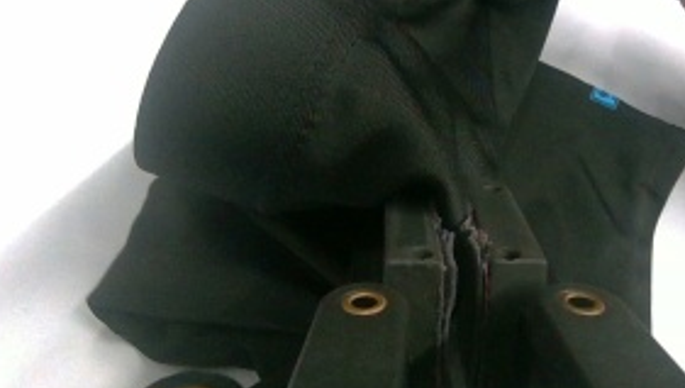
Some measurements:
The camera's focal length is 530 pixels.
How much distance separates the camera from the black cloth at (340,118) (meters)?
Maybe 0.098 meters.
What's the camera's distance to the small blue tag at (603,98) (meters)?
It's about 0.230 meters away.
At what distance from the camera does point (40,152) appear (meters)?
It's roughly 0.164 meters from the lens.
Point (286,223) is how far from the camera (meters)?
0.130 meters, roughly.
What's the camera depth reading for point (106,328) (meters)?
Close to 0.143 meters.
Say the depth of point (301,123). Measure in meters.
Close to 0.098 meters.
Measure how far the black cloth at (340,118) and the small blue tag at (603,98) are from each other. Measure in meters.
Roughly 0.180 meters in a straight line.
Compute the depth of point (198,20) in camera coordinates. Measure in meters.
It's 0.100 meters away.
